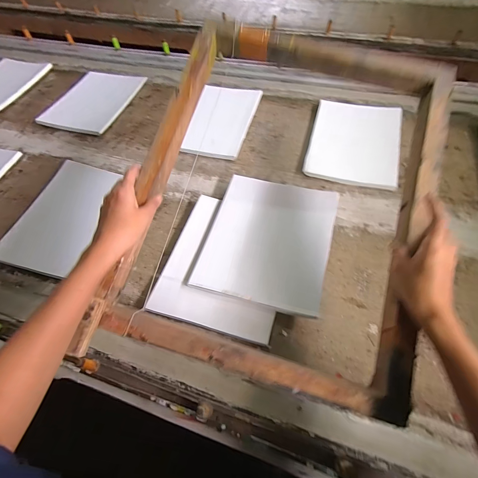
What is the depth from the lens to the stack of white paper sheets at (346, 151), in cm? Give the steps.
Edges: (309, 140), (400, 149)
Real span across the view ≈ 22.5 cm
Apparent span = sqrt((400 - 309)^2 + (149 - 140)^2) = 91 px
Focal length ≈ 270 px
Distance = focal length * real span / apparent span = 270 * 22.5 / 91 = 66.8 cm
